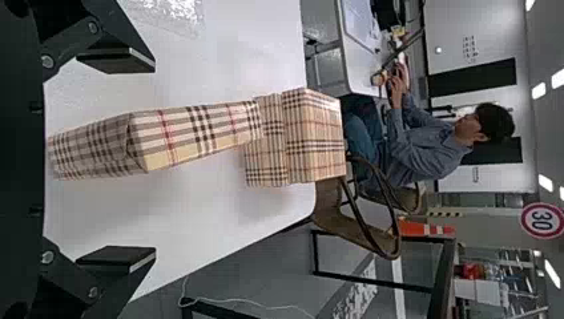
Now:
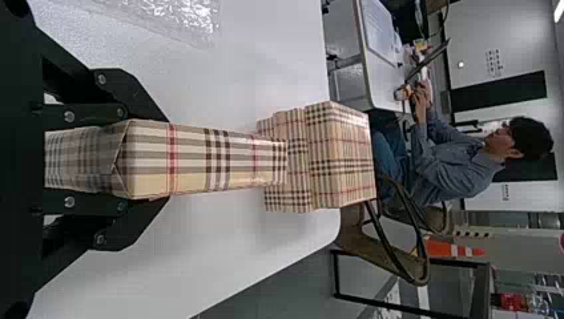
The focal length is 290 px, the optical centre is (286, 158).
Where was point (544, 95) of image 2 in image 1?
[514, 82]
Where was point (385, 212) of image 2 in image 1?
[361, 193]
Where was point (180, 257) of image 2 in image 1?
[172, 224]
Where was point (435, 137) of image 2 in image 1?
[411, 122]
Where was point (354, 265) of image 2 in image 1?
[333, 244]
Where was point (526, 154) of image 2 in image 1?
[491, 138]
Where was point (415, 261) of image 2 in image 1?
[389, 238]
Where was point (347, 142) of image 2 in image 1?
[320, 125]
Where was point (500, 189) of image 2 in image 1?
[471, 172]
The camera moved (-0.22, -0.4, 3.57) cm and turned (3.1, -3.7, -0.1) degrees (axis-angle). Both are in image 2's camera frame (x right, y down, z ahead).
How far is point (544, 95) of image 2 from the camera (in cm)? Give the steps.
Match in image 1: (514, 82)
Lens distortion: small
With the camera's turn undone = (514, 82) rotated by (-3.1, 3.7, 0.1) degrees = (543, 95)
Shift in x = 543 - 544 = -1 px, too small to triangulate
Depth by eye ≈ 670.7 cm
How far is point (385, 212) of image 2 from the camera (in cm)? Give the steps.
Match in image 1: (361, 193)
Lens distortion: small
With the camera's turn undone = (361, 193) rotated by (-3.1, 3.7, 0.1) degrees = (382, 210)
Shift in x = 382 - 385 = -3 px, too small to triangulate
Depth by eye ≈ 180.5 cm
